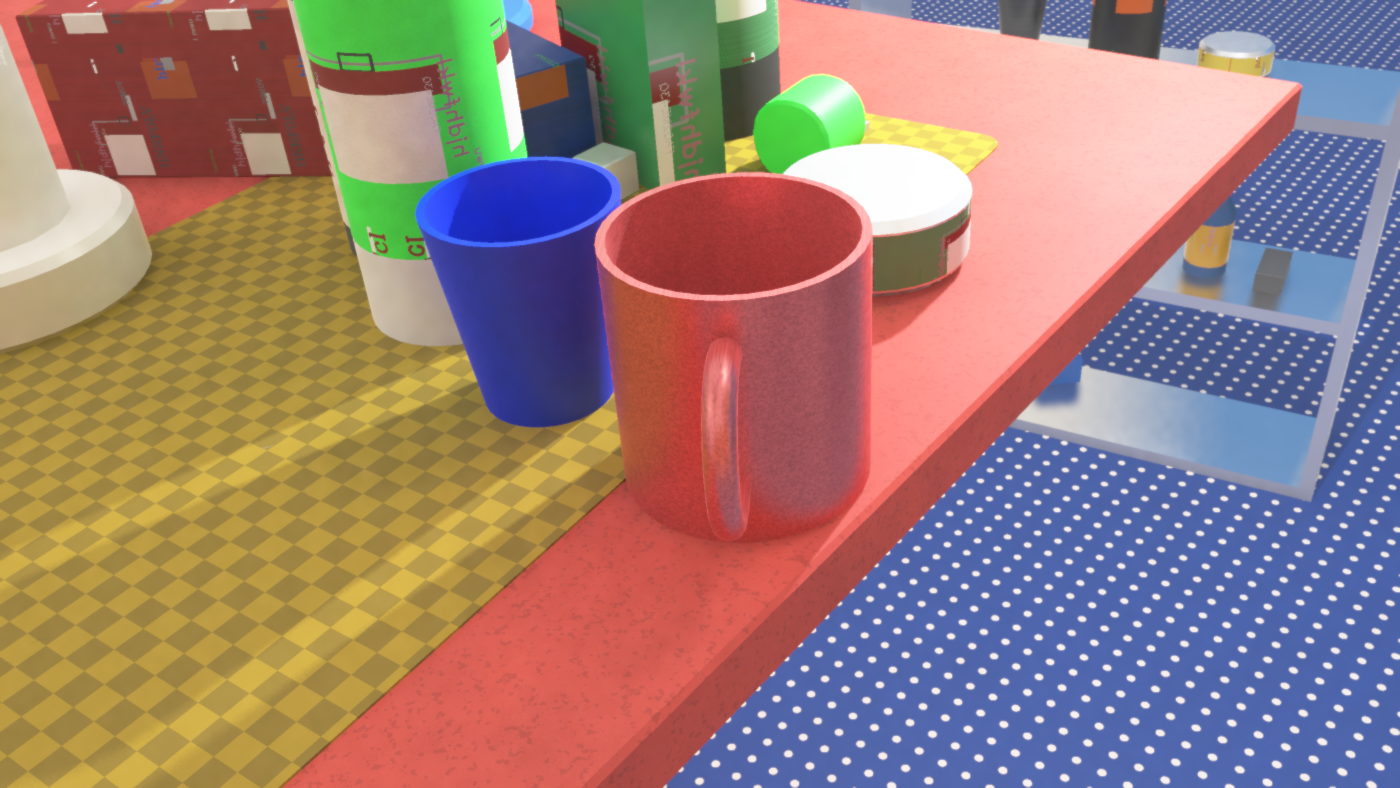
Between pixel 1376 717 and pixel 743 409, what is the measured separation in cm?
126.3

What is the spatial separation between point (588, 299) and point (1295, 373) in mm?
1730

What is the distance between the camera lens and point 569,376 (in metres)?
0.453

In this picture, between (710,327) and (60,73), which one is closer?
(710,327)

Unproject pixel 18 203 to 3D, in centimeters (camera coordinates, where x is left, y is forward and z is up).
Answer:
(29.1, 53.9, 8.1)

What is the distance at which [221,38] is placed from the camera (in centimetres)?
63.4

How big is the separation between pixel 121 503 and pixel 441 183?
0.524 feet

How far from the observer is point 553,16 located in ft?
2.879

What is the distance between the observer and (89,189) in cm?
59.1

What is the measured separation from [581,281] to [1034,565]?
4.180 ft

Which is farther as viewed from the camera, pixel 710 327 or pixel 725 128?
pixel 725 128

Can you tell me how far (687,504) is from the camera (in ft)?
1.317

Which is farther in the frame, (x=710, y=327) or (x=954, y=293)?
(x=954, y=293)

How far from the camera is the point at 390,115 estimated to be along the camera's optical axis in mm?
462

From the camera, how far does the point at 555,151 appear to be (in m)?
0.623

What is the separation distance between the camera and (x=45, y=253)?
0.537 meters

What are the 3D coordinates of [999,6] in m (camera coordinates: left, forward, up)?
(-0.383, 1.612, 0.495)
